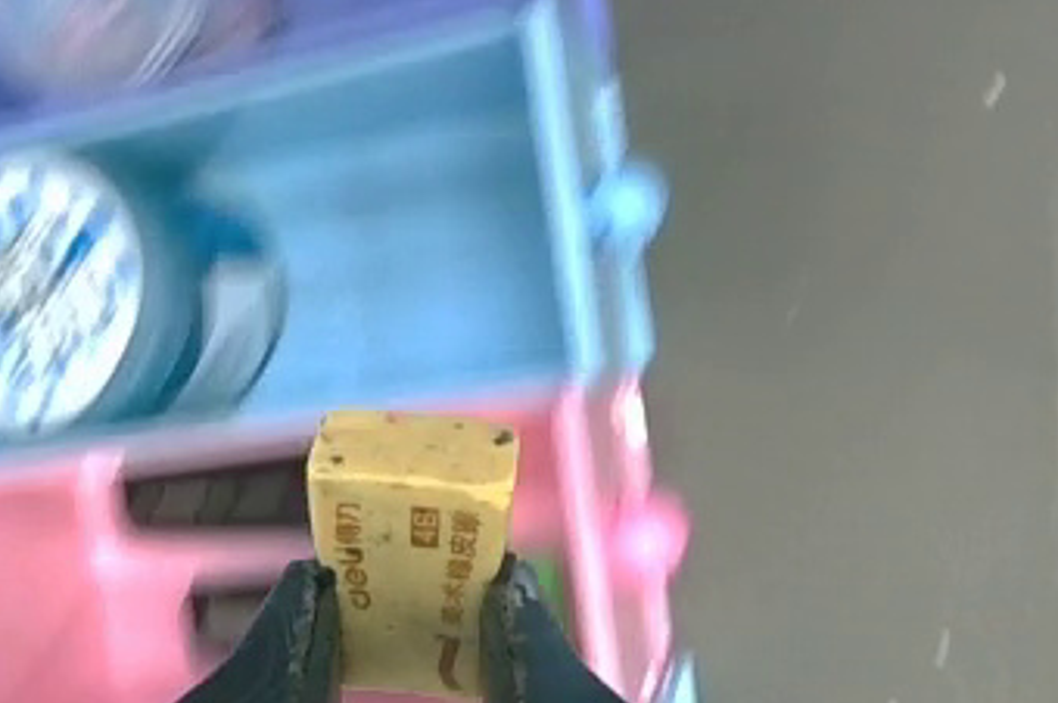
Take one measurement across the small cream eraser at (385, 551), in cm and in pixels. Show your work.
Physical span ≈ 2.1 cm
Opposite edges: (315, 546), (498, 559)
Apparent span = √((498 - 315)² + (559 - 546)²) = 183 px
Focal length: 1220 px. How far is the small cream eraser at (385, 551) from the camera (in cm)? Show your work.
Distance = focal length × physical span / apparent span = 1220 × 2.1 / 183 = 14.0 cm
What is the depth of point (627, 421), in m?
0.29
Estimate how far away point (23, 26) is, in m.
0.30
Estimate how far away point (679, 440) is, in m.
0.30
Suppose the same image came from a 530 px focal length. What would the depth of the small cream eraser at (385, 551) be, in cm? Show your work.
Distance = focal length × physical span / apparent span = 530 × 2.1 / 183 = 6.1 cm
